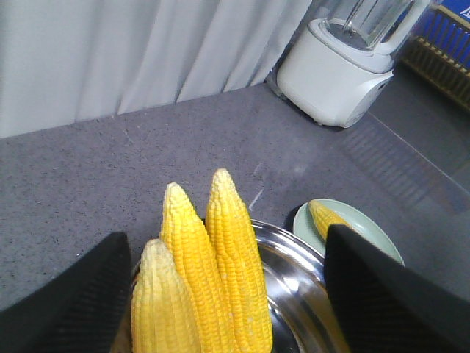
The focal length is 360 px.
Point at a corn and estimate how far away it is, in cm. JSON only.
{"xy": [229, 226], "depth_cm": 32.1}
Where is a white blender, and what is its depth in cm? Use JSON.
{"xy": [336, 69], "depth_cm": 74.2}
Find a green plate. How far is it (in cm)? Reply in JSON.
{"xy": [363, 224], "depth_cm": 62.9}
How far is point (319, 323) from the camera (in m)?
0.358
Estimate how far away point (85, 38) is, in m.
0.476
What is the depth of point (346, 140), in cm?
87.6
